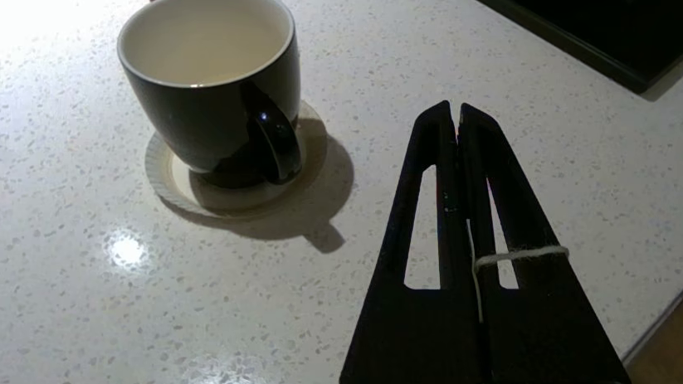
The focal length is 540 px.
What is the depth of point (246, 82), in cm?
26.7
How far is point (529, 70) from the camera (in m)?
0.42
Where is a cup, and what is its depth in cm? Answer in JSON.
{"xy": [207, 43], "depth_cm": 31.0}
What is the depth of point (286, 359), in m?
0.27
